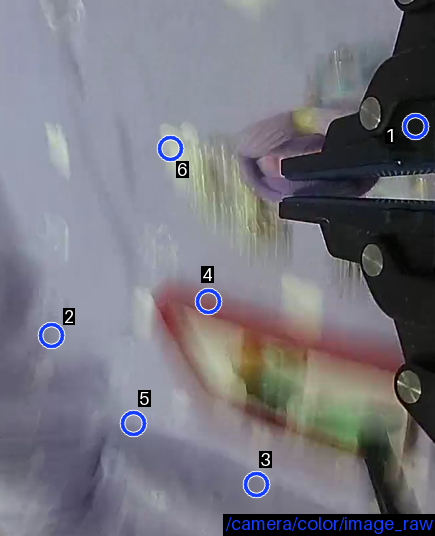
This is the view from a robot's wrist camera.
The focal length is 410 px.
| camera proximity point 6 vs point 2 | point 6 |
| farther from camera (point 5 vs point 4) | point 5 |
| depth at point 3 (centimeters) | 74.3 |
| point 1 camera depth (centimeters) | 7.0 |
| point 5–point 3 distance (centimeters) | 28.1 |
